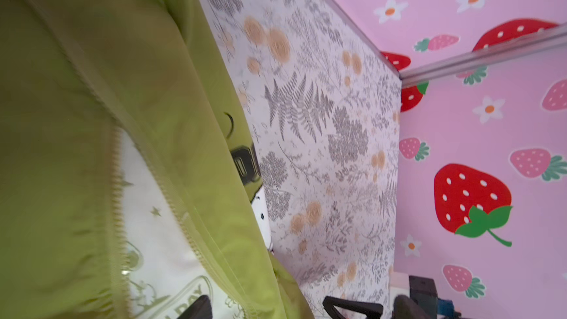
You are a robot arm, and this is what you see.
<question>How far does the TCP still need to travel forward to reach the level of the zipper teeth at (x=116, y=138) in cm?</question>
<answer>7.3 cm</answer>
<question>Is the zipper teeth at (x=116, y=138) sitting left or right of the fingertips?</question>
<answer>left</answer>
<question>To point my fingers straight at the zipper teeth at (x=116, y=138), up or down in my image?</question>
<answer>up</answer>
